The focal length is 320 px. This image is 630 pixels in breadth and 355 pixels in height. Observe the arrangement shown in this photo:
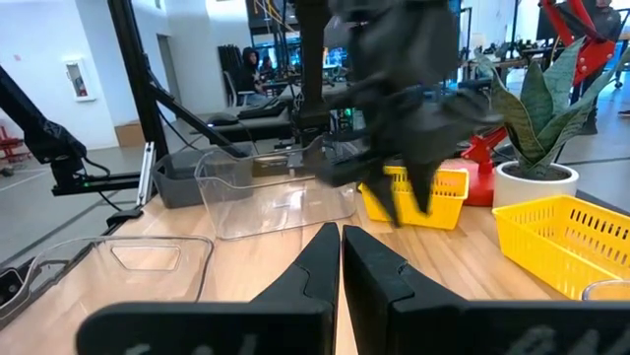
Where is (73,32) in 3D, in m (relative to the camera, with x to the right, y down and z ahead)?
(-2.840, -1.724, 3.705)

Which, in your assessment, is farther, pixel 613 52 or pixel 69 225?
pixel 69 225

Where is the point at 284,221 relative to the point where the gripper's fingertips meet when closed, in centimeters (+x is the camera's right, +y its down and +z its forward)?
(-5.9, 5.0, 40.8)

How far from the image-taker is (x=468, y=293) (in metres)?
0.348

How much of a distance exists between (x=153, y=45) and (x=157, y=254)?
4622 millimetres

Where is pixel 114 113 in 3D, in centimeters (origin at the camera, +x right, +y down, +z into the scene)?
(-263.3, -85.5, 415.5)

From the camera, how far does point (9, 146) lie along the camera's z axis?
376.8cm

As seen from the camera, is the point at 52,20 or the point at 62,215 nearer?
the point at 62,215

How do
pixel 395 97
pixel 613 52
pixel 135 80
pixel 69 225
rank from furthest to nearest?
pixel 69 225 > pixel 135 80 > pixel 613 52 > pixel 395 97

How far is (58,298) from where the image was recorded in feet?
1.310

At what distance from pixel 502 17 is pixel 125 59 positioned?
177.06 inches

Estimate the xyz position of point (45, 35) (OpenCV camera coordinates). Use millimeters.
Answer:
(-3111, -1650, 3649)

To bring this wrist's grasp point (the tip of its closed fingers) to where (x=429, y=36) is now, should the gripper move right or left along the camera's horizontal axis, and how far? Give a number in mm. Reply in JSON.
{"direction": "right", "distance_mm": 77}

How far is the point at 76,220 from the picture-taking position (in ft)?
8.069

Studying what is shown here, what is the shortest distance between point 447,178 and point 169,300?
0.442 metres

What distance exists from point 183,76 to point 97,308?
15.695 ft

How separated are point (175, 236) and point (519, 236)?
0.491 m

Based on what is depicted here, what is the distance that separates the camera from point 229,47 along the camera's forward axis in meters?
4.235

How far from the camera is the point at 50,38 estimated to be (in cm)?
366.8

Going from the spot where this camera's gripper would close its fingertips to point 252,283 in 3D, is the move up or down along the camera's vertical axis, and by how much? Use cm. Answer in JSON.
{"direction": "down", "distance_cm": 11.1}

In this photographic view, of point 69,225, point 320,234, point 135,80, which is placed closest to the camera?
point 320,234

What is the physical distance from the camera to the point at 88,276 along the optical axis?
43.8cm

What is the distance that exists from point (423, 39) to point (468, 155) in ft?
1.291

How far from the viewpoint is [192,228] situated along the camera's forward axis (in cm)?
54.8

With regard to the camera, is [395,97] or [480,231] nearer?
[395,97]

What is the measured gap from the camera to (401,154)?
0.309m

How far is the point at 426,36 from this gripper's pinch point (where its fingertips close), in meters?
0.198
